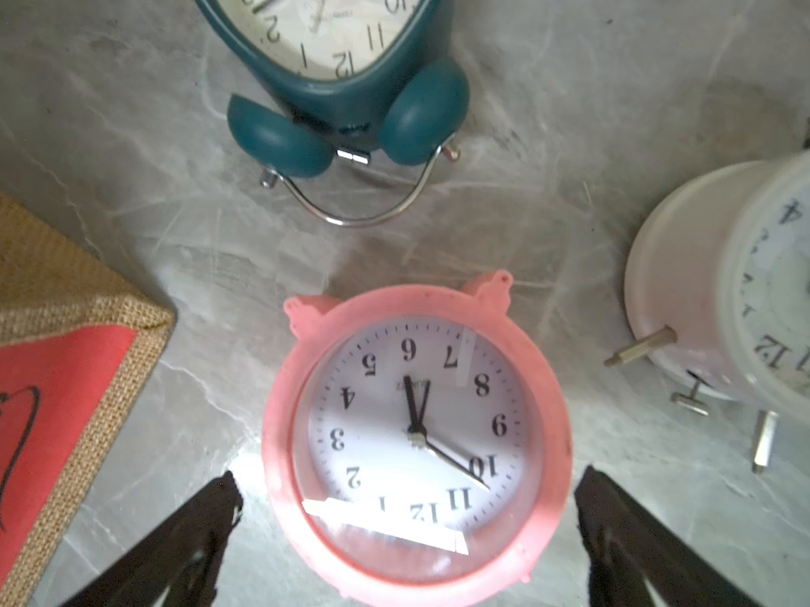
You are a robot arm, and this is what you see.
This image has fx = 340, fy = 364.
Want the white clock @ [756, 283] farther from the image centre? Push it from which side, right or left?
Left
Which direction would be a mistaken instruction for sliding from the white clock @ [756, 283] over to the teal clock @ [351, 79] in this image, right or left?
Right
Sweeping a ruler's edge top-to-bottom across the picture, which object does it meet first, the pink alarm clock @ [415, 436] or the white clock @ [756, 283]?
The white clock
